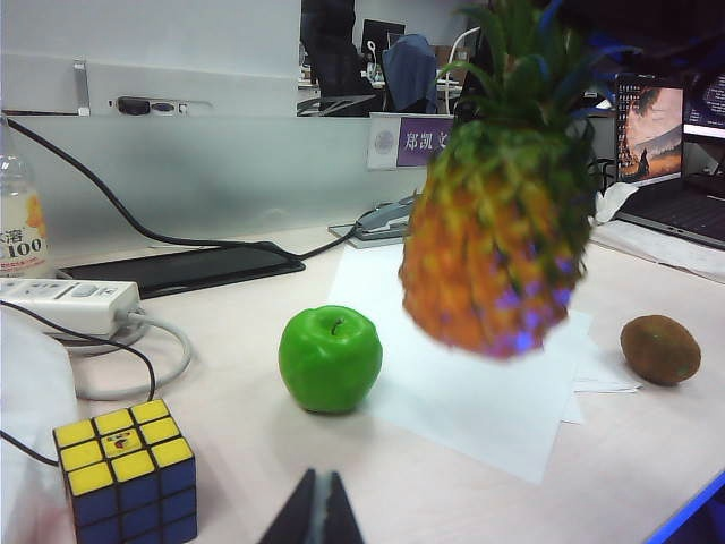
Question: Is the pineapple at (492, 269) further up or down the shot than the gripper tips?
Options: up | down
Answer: up

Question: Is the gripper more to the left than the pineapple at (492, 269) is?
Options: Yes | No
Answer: Yes

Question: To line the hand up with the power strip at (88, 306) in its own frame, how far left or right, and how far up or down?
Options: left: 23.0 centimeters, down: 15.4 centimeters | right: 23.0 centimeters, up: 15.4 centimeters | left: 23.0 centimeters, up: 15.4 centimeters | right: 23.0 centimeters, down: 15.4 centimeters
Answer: left: 23.0 centimeters, down: 15.4 centimeters

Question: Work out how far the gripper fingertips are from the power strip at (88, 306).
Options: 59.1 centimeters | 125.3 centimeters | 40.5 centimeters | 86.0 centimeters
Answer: 40.5 centimeters

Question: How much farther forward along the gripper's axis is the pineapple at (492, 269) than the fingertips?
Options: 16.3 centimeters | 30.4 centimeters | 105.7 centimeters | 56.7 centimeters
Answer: 16.3 centimeters

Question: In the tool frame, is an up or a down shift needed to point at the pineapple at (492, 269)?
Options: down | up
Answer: down

